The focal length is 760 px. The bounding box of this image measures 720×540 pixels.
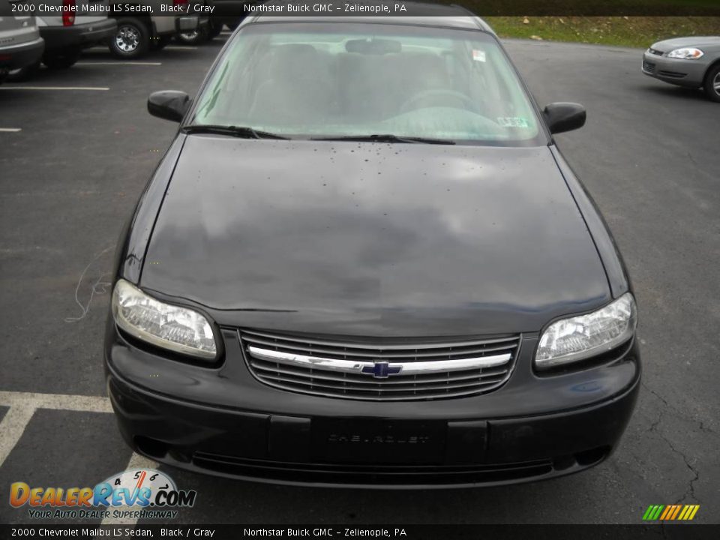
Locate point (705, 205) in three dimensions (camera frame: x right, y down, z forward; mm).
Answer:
(2964, -550, 6543)

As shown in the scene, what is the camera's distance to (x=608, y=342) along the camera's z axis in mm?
2594

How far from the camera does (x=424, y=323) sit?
2.41 meters

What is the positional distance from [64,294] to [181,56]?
10.5 metres

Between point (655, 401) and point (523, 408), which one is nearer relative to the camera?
point (523, 408)

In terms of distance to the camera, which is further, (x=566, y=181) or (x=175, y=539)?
(x=566, y=181)

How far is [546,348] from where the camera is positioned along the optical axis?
97.7 inches

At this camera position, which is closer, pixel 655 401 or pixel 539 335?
pixel 539 335

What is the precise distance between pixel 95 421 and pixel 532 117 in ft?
8.16

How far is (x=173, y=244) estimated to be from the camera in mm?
2709

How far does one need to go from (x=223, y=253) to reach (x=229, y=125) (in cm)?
113

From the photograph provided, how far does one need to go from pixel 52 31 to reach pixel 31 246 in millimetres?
7100

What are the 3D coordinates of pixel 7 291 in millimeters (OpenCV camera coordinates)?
(-2071, 126, 4484)

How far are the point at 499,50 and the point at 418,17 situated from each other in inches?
20.1

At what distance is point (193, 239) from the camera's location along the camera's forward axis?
2730mm

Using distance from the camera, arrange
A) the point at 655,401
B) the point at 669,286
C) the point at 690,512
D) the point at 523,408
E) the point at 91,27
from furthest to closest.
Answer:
the point at 91,27 → the point at 669,286 → the point at 655,401 → the point at 690,512 → the point at 523,408

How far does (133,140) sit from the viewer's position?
7.92 meters

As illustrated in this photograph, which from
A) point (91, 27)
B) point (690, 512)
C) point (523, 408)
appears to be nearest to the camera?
point (523, 408)

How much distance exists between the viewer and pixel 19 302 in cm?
435

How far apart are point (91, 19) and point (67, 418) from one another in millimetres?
9909

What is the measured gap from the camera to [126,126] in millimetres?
8508

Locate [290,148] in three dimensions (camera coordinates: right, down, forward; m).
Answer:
(-0.31, -0.55, 3.41)

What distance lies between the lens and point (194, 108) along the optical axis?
3740 millimetres
